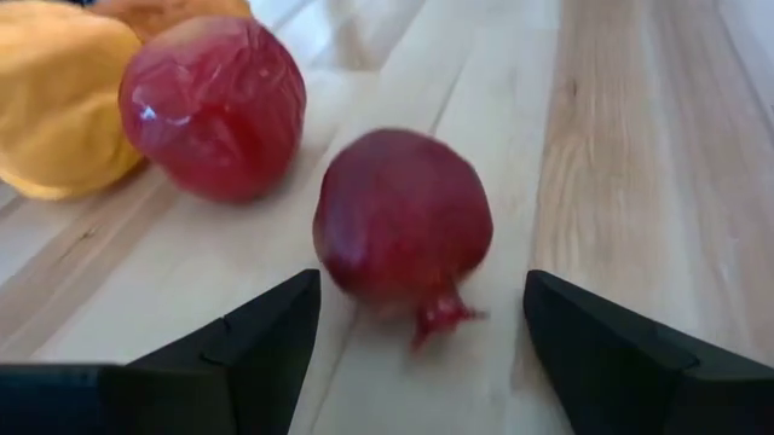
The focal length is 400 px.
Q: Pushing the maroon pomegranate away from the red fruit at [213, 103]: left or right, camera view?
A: right
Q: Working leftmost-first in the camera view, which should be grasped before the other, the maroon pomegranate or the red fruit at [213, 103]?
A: the red fruit
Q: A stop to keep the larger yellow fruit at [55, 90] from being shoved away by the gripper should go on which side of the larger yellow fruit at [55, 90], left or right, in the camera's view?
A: left
